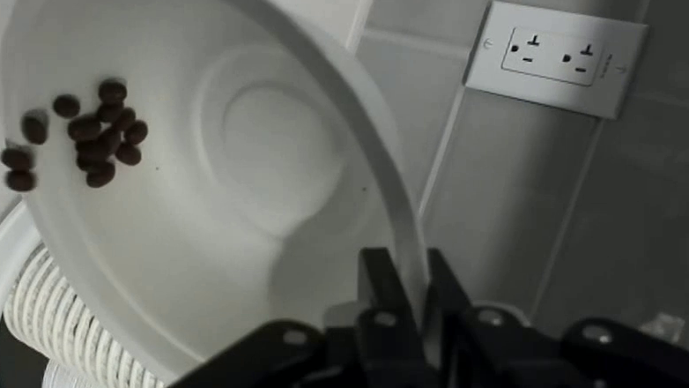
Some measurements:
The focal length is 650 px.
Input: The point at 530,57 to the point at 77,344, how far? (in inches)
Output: Approx. 15.0 in.
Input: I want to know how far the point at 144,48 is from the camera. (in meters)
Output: Approx. 0.192 m.
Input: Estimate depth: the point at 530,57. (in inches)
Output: Approx. 19.9 in.
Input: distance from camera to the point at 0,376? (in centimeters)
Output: Approx. 41.5 cm.
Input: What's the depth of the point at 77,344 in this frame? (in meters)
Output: Approx. 0.388 m.
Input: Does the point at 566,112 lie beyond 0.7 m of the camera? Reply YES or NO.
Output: NO.
